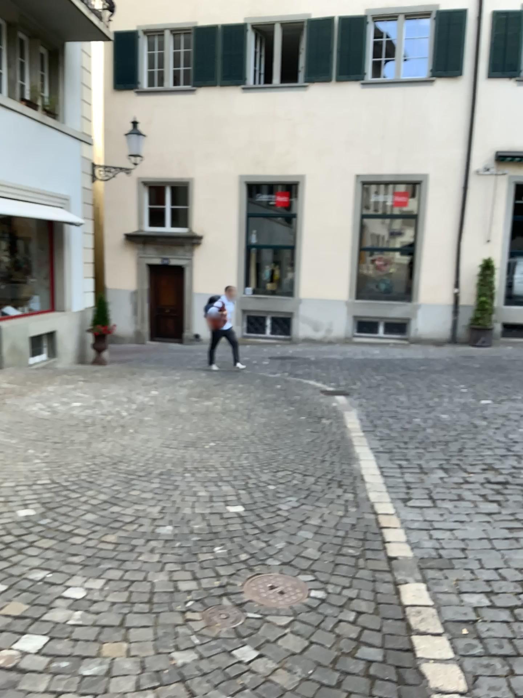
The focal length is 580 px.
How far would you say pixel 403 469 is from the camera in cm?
461

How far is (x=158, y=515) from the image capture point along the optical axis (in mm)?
3531

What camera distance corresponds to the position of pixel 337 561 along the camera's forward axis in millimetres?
3008

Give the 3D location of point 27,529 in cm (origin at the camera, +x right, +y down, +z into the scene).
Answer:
(-130, 101, 324)

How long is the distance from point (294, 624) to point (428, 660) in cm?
54

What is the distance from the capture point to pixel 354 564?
2.98 m

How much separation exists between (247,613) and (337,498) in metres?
1.56

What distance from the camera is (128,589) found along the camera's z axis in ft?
8.66

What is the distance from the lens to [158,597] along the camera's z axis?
258 centimetres

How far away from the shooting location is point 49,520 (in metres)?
3.37

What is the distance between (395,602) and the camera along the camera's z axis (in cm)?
262

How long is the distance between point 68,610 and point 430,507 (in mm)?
2332

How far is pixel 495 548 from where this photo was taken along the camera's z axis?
10.4ft

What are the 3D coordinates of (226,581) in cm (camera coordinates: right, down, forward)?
(-17, 110, 276)

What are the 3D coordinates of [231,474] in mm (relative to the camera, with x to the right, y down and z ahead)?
(-234, 958, 4395)
